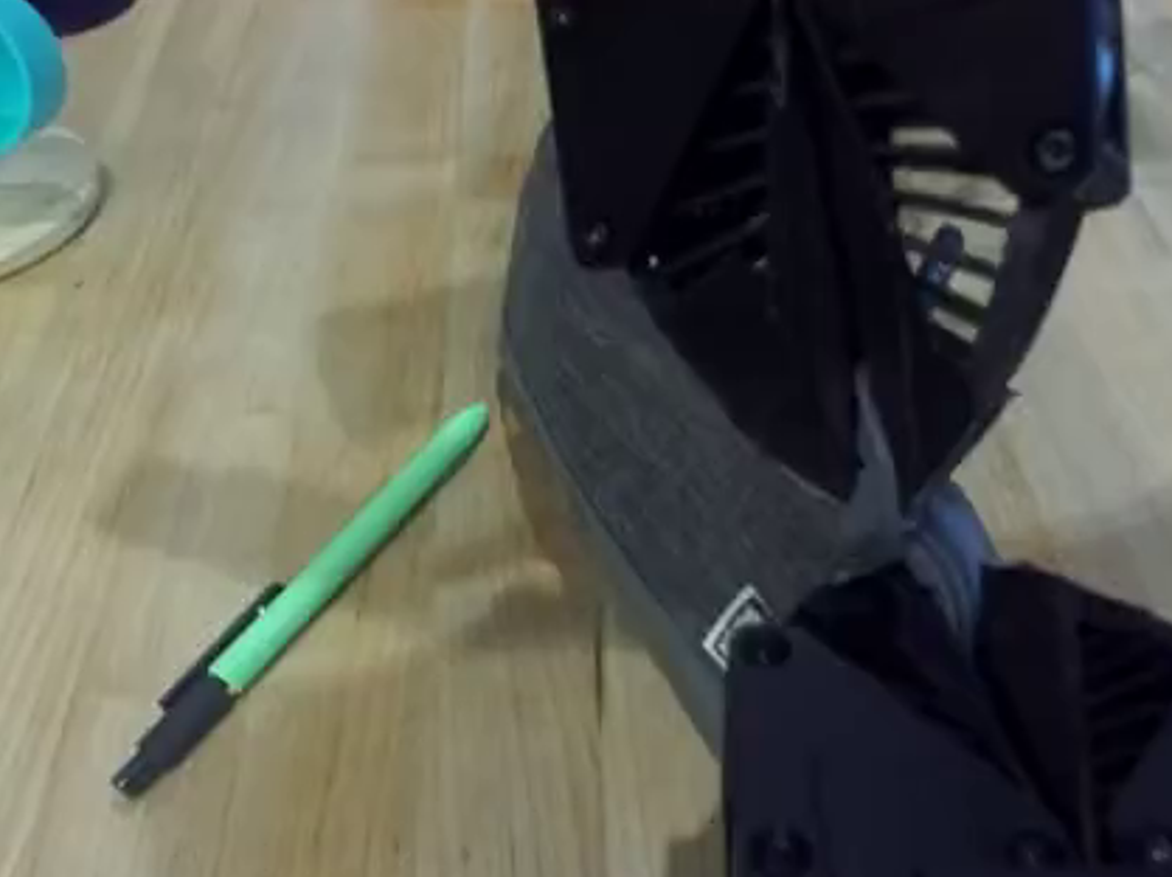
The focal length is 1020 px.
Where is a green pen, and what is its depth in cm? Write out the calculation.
Location: (285, 608)
Edges: (116, 788), (477, 403)
Size in the image = √((477 − 116)² + (788 − 403)²) = 528 px
Actual size ≈ 14.4 cm
Depth = focal length × actual size / size in the image = 1020 × 14.4 / 528 = 27.8 cm
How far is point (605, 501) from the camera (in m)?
0.26
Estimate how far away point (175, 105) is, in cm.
43.7
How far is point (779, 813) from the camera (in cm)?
13.0
